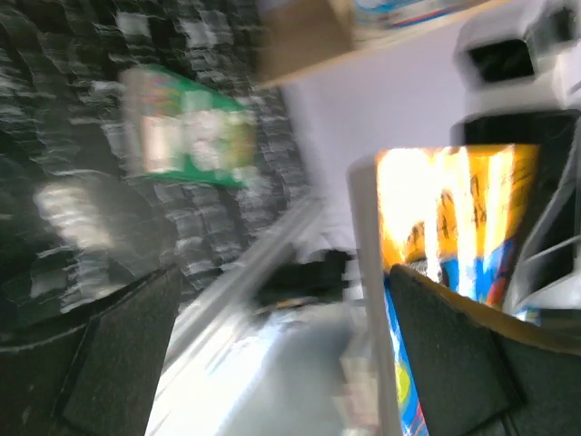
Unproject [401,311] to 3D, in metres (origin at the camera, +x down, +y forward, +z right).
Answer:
(0.034, 0.132, 0.041)

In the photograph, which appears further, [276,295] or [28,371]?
[276,295]

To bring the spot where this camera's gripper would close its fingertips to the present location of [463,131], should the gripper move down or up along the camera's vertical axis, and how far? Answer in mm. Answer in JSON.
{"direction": "up", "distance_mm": 83}

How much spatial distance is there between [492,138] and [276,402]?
57.8cm

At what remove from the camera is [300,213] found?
2.601 feet

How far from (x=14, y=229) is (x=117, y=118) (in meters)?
0.168

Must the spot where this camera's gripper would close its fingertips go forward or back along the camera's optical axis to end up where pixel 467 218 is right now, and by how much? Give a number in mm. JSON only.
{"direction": "forward", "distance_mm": 20}

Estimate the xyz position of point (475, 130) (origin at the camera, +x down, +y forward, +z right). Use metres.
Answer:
(-0.062, 0.240, 0.125)

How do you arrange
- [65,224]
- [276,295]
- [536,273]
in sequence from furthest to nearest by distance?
[276,295] > [65,224] > [536,273]

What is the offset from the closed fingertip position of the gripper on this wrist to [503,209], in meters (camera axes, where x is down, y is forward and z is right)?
(-0.026, 0.034, 0.112)

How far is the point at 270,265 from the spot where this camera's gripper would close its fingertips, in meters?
0.516

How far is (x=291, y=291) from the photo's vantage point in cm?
61.1

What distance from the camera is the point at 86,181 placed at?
14.52 inches

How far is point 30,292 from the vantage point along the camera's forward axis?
31.2 centimetres

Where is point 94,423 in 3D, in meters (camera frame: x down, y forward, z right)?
(0.047, 0.082, -0.046)

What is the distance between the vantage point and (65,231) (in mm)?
345

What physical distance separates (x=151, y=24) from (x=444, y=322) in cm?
52.3

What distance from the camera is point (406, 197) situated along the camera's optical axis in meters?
0.147

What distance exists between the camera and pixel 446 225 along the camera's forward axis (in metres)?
0.162

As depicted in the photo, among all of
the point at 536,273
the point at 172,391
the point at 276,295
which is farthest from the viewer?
the point at 276,295

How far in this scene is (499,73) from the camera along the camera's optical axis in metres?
0.224

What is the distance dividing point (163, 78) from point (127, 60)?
45 mm

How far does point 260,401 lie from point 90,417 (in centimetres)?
57.2

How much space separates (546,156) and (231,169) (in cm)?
43.0

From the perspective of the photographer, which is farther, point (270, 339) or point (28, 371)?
point (270, 339)

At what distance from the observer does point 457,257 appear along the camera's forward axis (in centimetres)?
16.7

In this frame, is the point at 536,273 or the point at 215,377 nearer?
the point at 536,273
